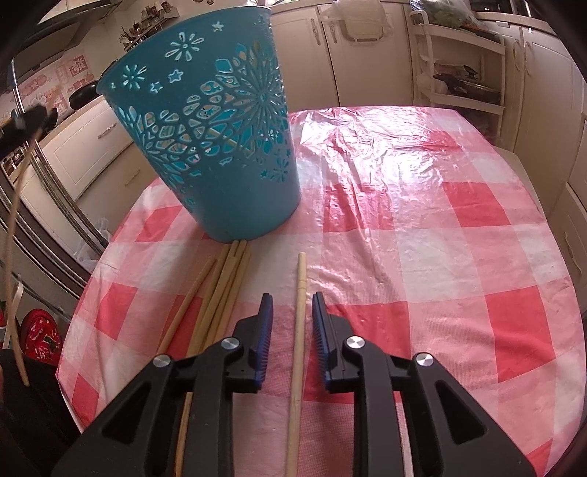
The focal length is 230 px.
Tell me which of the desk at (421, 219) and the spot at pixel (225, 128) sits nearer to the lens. the spot at pixel (225, 128)
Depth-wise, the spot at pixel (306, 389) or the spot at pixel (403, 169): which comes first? the spot at pixel (306, 389)
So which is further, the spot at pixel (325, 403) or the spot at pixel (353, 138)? the spot at pixel (353, 138)
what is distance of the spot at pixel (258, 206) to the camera 0.158 m
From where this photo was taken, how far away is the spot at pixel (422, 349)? 0.096 m
